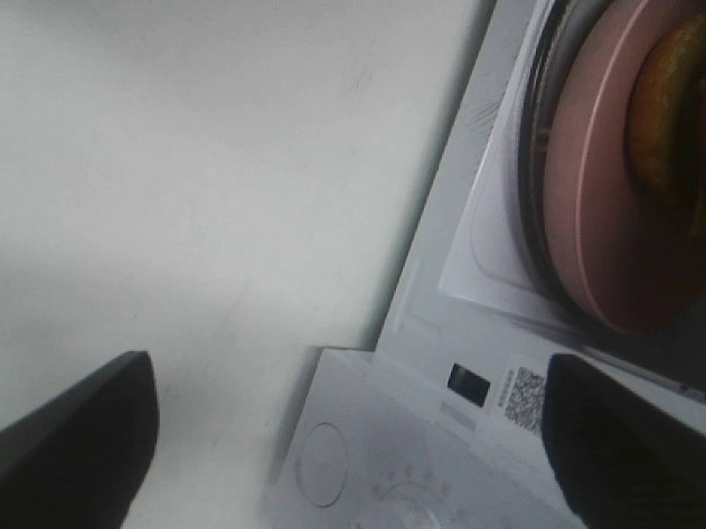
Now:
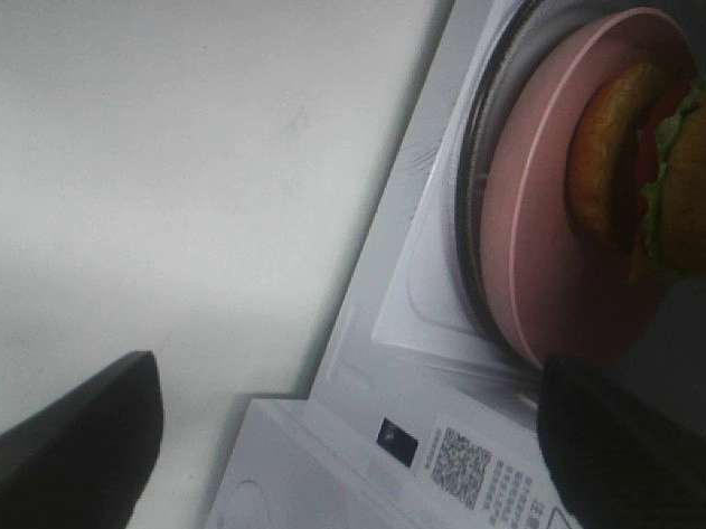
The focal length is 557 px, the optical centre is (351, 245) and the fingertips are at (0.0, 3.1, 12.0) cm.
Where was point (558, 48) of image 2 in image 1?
[618, 1]
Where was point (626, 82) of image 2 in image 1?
[686, 33]
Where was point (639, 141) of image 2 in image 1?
[702, 91]
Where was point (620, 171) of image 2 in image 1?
[682, 123]
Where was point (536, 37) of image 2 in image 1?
out of view
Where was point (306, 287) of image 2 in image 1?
[371, 243]
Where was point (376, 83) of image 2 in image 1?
[436, 39]
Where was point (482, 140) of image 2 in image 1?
[544, 93]
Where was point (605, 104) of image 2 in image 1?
[666, 56]
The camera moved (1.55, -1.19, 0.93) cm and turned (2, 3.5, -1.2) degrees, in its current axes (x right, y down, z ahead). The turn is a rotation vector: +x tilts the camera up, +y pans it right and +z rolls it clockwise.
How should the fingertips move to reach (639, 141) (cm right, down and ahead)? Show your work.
In image 1: (702, 91)
Lens distortion: small
Corrected for the turn = (702, 91) rotated by (-2, -3.5, 1.2) degrees = (656, 123)
Disparity in y = 123 - 141 = -18 px
Pixels from centre = 123 - 245 = -122 px
Depth = (focal length * move down - pixels from centre * move ahead) / disparity = (557 * (-1.19) - (-122) * 0.93) / (-18) = (-662.83 - (-113.46)) / (-18) = -549.37 / (-18) = 30.5 cm
Right of the camera ≈ 15.5 cm
Down from the camera ≈ -5.7 cm
Offset = (right, down, depth) - fingertips = (15.5, -5.7, 30.5) - (0.0, 3.1, 12.0) = (15.5, -8.8, 18.5) cm
Would closing now pinch that exact spot? no
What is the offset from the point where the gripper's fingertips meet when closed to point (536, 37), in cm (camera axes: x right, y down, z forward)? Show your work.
In image 1: out of view, so can't triangulate
Depth ≈ 28.7 cm
Right of the camera ≈ 9.4 cm
Down from the camera ≈ -10.6 cm
Offset = (right, down, depth) - fingertips = (9.4, -10.6, 28.7) - (0.0, 3.1, 12.0) = (9.4, -13.7, 16.7) cm
Would closing now pinch that exact spot? no
